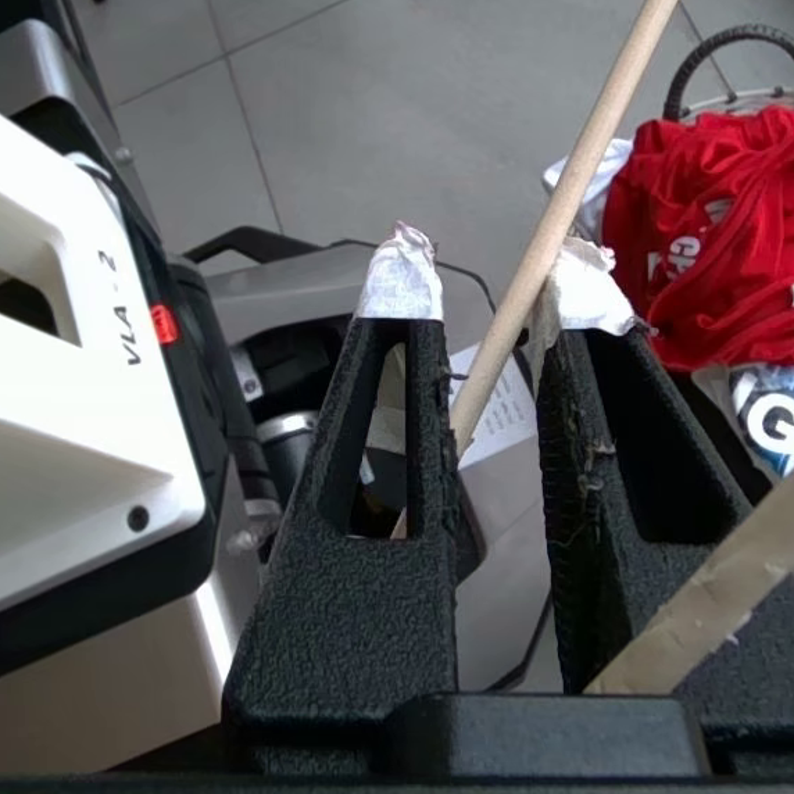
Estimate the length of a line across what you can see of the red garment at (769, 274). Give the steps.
Actual span ≈ 19.8 cm
Opposite edges: (761, 112), (774, 363)
Span in the image = √((774 − 761)² + (363 − 112)²) = 251 px
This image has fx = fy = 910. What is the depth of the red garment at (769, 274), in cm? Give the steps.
Depth = focal length × actual span / span in the image = 910 × 19.8 / 251 = 71.8 cm
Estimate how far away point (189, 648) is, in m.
0.384
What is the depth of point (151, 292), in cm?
48.0
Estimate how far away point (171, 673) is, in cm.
38.2
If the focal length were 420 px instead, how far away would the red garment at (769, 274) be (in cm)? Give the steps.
Depth = focal length × actual span / span in the image = 420 × 19.8 / 251 = 33.1 cm
